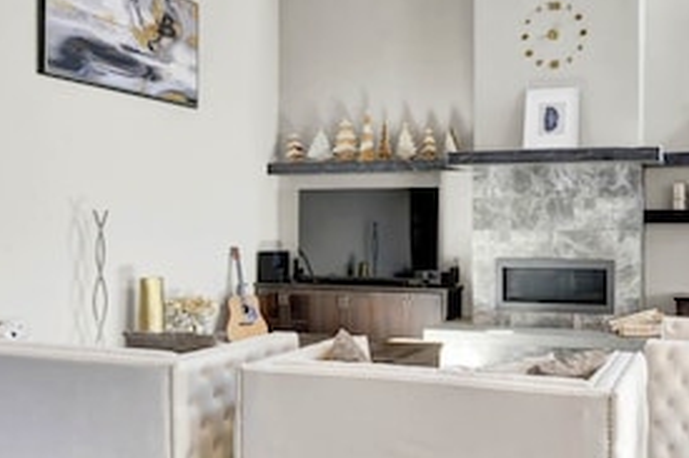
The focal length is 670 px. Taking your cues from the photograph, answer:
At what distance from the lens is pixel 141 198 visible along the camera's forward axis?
6191mm

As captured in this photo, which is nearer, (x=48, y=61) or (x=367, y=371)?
(x=367, y=371)

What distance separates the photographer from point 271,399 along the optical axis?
9.52 feet

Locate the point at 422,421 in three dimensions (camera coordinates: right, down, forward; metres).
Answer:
(0.31, 0.73, 2.55)

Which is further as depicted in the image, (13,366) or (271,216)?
(271,216)

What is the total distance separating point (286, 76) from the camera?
7760 mm

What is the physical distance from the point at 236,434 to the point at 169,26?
172 inches

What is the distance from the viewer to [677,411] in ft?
10.0

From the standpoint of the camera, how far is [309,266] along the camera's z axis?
24.6ft

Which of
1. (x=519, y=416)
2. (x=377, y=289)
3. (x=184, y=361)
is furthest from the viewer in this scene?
(x=377, y=289)

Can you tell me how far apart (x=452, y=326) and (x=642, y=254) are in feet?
6.11

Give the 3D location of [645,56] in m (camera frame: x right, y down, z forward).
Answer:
(2.79, -1.62, 5.82)

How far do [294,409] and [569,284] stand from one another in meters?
3.77

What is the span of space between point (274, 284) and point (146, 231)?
1.46 meters

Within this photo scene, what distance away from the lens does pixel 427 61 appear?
6.95 metres

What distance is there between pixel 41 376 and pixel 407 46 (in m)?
4.81

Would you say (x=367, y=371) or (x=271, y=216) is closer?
(x=367, y=371)

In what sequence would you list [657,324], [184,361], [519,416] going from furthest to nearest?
[657,324] → [184,361] → [519,416]

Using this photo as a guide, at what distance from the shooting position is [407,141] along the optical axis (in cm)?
674

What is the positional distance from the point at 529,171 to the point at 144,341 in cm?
364

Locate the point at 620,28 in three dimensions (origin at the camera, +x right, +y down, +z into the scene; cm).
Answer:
(241, -177, 551)

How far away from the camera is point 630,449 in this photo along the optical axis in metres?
2.36

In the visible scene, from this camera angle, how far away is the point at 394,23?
7.14m
